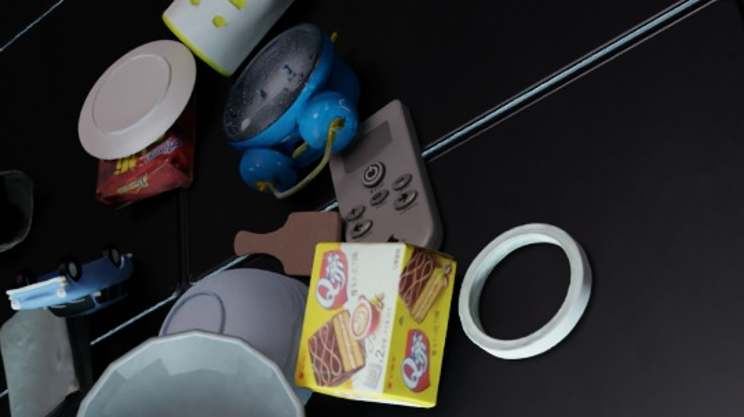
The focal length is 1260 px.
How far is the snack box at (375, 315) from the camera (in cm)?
87.1
